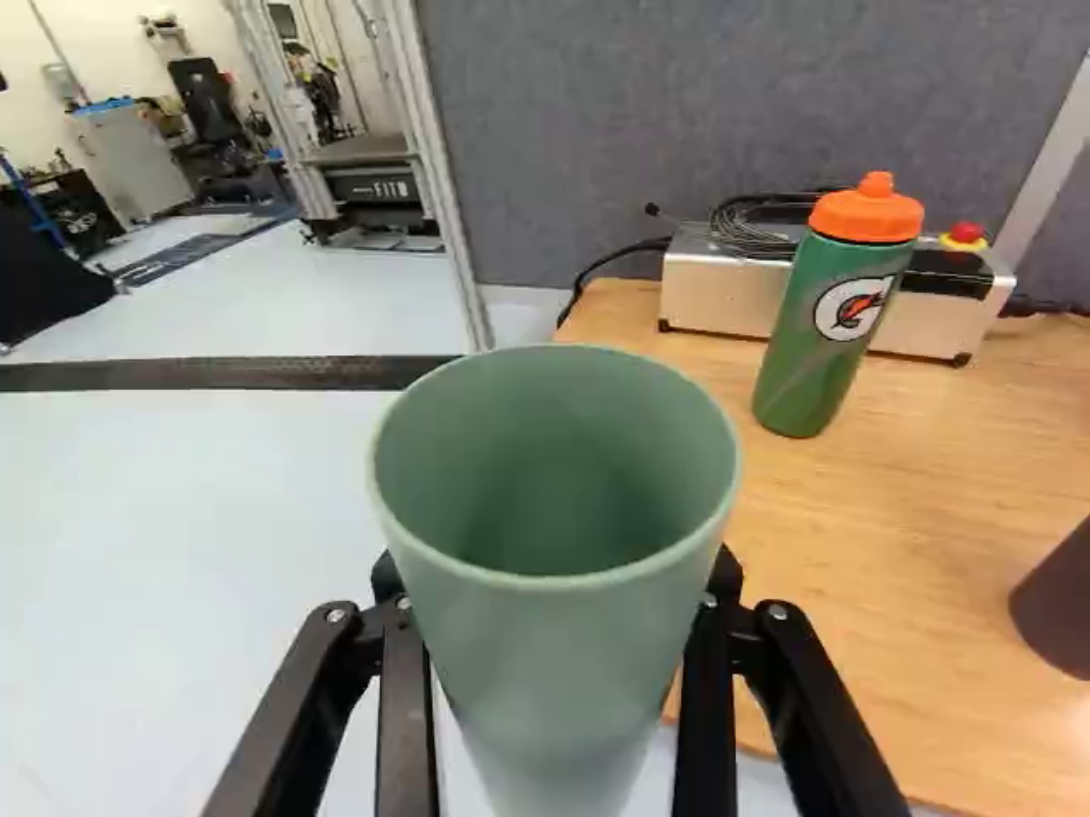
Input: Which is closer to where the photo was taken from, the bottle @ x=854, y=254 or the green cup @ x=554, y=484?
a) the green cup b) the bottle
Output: a
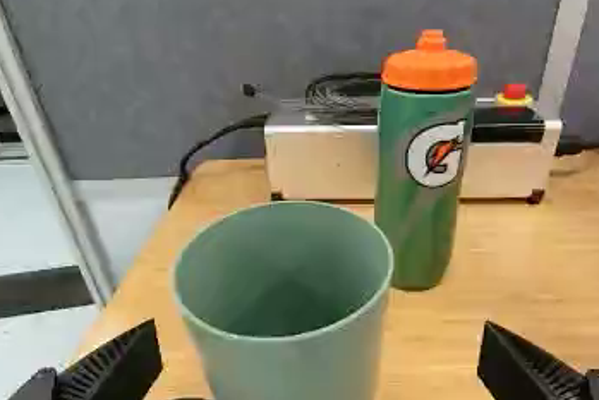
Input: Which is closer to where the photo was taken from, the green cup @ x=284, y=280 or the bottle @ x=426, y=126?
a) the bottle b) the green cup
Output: b
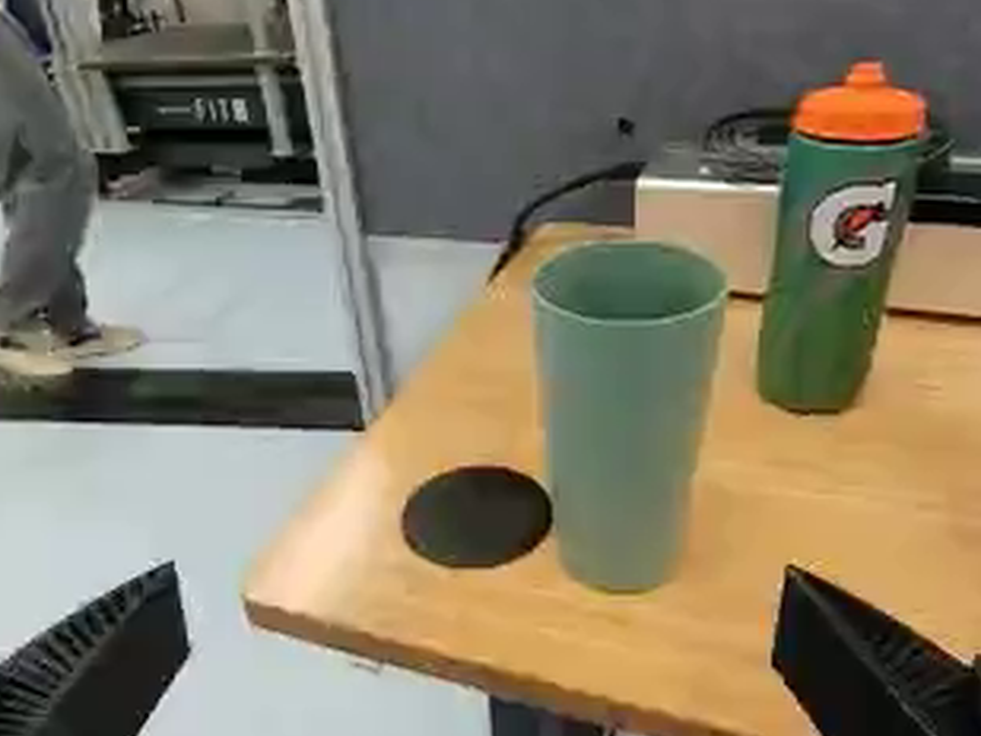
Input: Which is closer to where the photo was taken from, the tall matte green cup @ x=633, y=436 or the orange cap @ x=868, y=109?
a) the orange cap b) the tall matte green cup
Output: b
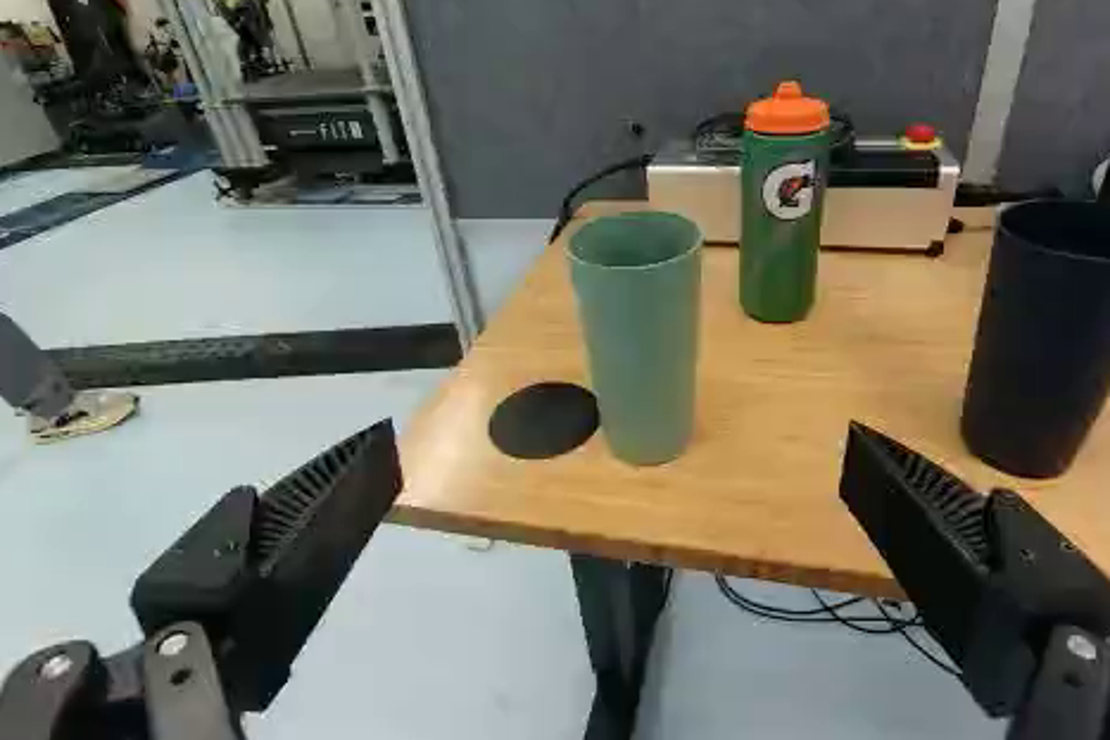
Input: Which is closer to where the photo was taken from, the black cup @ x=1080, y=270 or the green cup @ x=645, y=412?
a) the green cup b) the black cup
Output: b
